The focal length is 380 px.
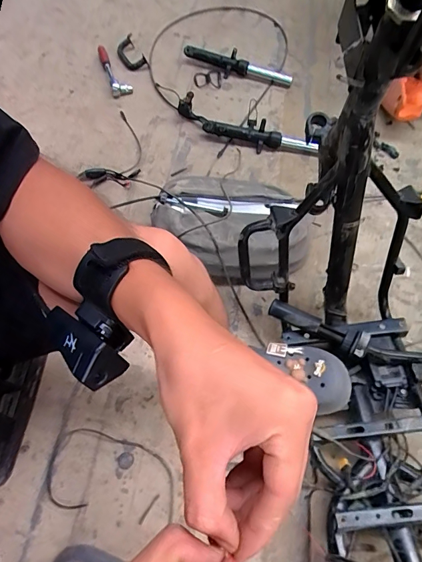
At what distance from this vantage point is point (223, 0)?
3.966 feet

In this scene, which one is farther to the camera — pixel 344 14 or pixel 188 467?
pixel 344 14

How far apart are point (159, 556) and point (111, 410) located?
559 mm

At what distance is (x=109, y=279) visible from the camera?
248 millimetres

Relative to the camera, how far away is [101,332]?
260mm

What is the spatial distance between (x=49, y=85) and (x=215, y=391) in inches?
49.39

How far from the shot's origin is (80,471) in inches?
26.01

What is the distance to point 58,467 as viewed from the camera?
2.172 feet

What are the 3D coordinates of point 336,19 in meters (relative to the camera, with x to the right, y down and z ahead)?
(0.362, -0.755, 1.103)

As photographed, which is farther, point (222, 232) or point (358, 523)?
point (222, 232)

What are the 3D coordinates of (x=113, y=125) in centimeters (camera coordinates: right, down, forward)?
(-26.4, -42.4, 103.7)

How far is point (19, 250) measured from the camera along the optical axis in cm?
30.7

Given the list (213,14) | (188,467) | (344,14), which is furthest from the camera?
(213,14)

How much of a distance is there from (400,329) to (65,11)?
139.9cm

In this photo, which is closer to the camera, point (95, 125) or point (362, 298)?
point (362, 298)

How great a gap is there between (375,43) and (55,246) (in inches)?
15.20

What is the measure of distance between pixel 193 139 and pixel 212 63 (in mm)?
264

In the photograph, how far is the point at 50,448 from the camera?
2.231 feet

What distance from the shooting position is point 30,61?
1.21 m

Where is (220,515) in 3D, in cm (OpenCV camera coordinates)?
(0.4, 11.5, 18.7)

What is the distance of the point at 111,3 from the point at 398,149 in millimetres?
1042

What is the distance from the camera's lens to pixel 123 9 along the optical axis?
1285mm

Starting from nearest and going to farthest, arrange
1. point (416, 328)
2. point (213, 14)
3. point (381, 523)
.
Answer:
point (381, 523), point (416, 328), point (213, 14)
